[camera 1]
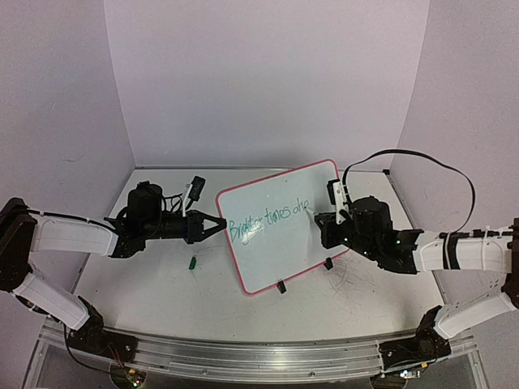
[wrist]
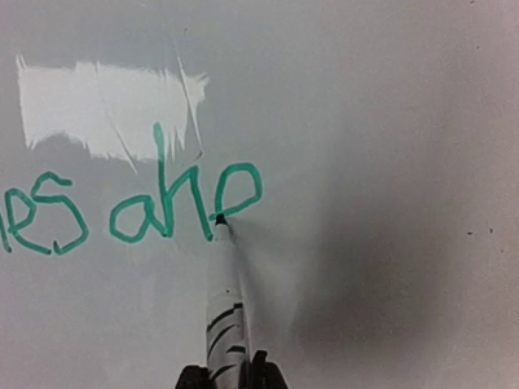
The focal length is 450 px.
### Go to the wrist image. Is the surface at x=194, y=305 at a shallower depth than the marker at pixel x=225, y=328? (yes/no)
No

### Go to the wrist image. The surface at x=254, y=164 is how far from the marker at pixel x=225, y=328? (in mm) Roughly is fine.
Around 50 mm

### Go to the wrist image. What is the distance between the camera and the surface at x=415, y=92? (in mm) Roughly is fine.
Around 123 mm

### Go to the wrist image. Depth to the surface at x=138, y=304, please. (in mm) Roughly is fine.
Around 146 mm

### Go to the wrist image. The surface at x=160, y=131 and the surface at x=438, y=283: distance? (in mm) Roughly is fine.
Around 104 mm

